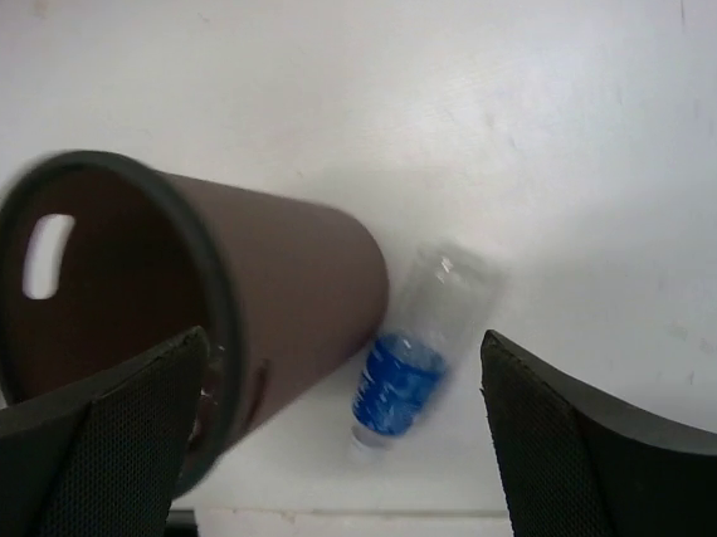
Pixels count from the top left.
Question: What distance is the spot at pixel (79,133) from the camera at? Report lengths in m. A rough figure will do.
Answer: 0.62m.

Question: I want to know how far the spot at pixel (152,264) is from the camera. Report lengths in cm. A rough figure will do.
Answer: 38cm.

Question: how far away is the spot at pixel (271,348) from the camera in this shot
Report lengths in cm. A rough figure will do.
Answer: 26cm.

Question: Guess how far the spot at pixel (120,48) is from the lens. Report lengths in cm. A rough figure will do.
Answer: 58cm.

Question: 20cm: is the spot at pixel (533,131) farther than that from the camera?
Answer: Yes.

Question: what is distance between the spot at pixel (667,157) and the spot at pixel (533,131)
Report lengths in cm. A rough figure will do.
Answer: 10cm.

